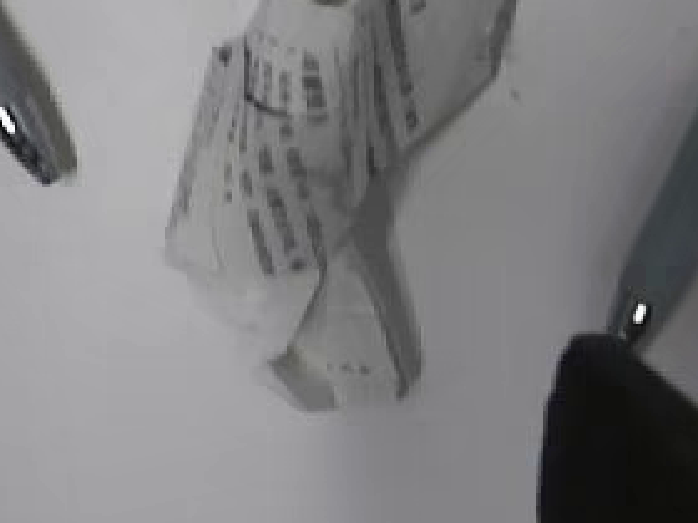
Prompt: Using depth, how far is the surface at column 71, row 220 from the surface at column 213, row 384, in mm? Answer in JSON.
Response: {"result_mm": 40}

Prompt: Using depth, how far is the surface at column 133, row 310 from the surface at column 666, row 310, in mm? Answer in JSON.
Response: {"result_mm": 94}

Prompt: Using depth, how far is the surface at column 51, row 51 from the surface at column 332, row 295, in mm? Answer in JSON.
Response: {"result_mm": 67}

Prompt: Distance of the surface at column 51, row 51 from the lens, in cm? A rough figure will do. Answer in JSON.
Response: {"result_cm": 22}

